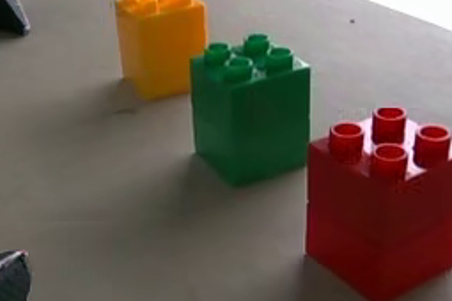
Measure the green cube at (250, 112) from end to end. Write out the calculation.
Actual span ≈ 4.9 cm
Endpoints: (250, 36), (250, 181)
Span in pixels = 181 - 36 = 145 px
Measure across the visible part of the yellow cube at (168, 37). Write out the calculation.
Actual span ≈ 3.8 cm
Endpoints: (118, 42), (207, 34)
Span in pixels = √((207 - 118)² + (42 - 34)²) = 89 px
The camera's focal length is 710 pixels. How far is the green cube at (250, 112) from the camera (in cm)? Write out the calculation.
Depth = focal length · actual span / span in pixels = 710 · 4.9 / 145 = 24.0 cm
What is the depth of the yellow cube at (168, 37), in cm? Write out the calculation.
Depth = focal length · actual span / span in pixels = 710 · 3.8 / 89 = 30.3 cm
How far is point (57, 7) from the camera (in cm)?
39.8
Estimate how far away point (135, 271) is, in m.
0.199
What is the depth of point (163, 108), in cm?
28.7
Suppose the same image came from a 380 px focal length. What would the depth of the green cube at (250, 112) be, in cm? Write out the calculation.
Depth = focal length · actual span / span in pixels = 380 · 4.9 / 145 = 12.8 cm
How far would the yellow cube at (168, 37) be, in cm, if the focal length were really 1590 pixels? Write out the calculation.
Depth = focal length · actual span / span in pixels = 1590 · 3.8 / 89 = 67.9 cm
